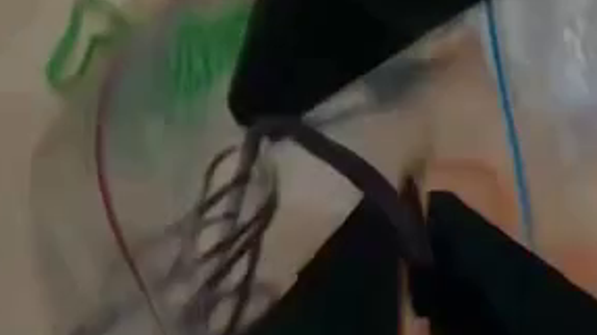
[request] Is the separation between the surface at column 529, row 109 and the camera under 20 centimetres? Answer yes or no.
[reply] No.
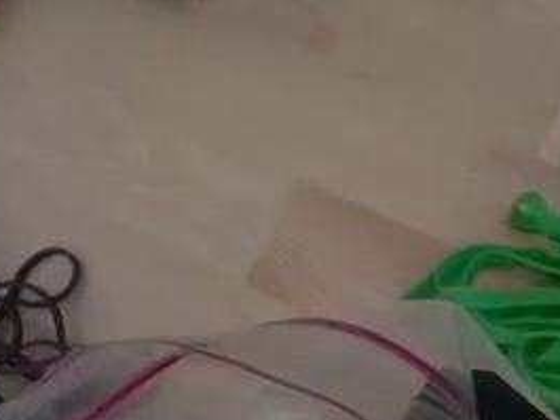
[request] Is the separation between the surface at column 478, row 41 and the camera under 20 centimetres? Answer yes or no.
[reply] No.
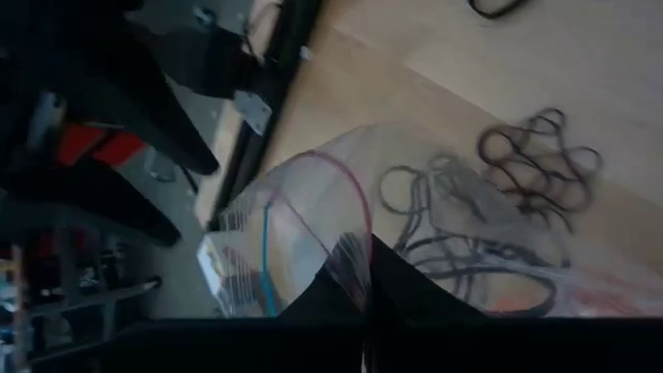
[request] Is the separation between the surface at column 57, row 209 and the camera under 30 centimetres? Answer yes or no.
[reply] Yes.
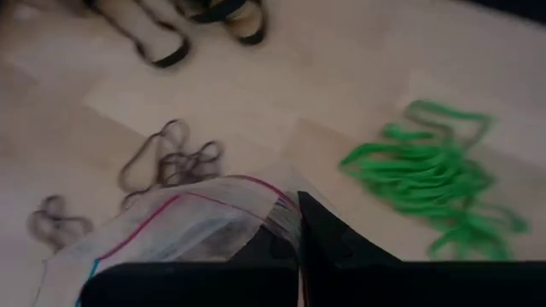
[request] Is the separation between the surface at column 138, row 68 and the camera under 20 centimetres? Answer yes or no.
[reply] No.
